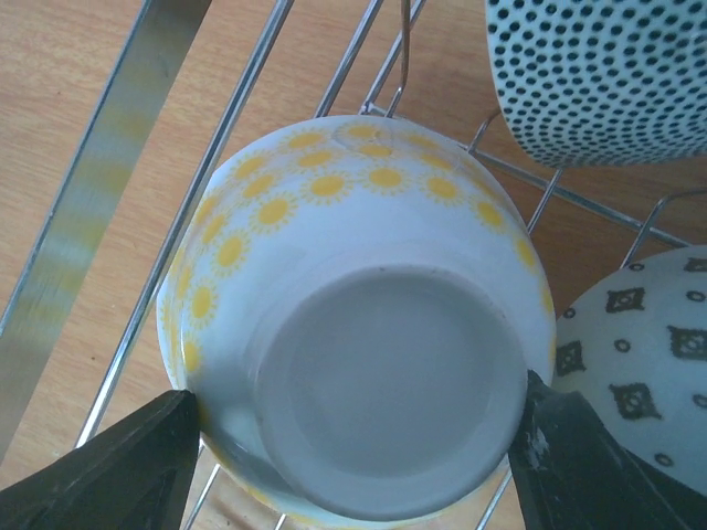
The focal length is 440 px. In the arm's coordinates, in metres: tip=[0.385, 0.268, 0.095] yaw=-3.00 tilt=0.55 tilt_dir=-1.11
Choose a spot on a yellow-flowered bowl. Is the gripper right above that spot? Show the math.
Yellow-flowered bowl: pixel (355, 303)
Spot straight below the gripper: (353, 415)
Gap right in the picture: about 0.003 m
Gap up in the picture: about 0.025 m
Picture right, in the arm's axes = (cos(yaw), sin(yaw)) = (cos(-3.00), sin(-3.00)) = (-0.990, -0.141)
Picture up, in the arm's axes = (-sin(yaw), cos(yaw)) = (0.141, -0.990)
Move = gap right * picture right + gap up * picture up = 0.003 * (-0.990, -0.141) + 0.025 * (0.141, -0.990) = (0.001, -0.025) m
Goal = tip + move = (0.385, 0.268) + (0.001, -0.025) = (0.386, 0.243) m
Length of the move = sqrt(0.001^2 + (-0.025)^2) = 0.025 m
Lined up (within 0.02 m)? 0.025 >= 0.02, so no
